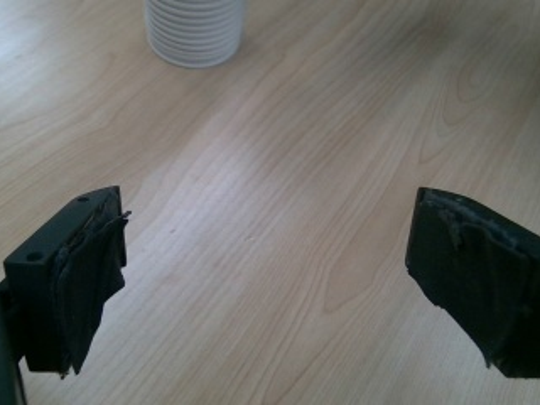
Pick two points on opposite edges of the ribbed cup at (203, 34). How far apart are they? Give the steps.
Actual size: about 6.8 cm
Edges: (147, 34), (242, 34)
Size in pixels = 242 - 147 = 95 px
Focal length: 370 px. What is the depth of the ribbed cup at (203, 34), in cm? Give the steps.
Distance from the camera = focal length * actual size / size in pixels = 370 * 6.8 / 95 = 26.5 cm
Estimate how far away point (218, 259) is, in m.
0.207
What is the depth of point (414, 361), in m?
0.192
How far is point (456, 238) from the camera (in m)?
0.078
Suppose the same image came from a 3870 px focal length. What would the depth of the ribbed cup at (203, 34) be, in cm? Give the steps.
Distance from the camera = focal length * actual size / size in pixels = 3870 * 6.8 / 95 = 277.0 cm
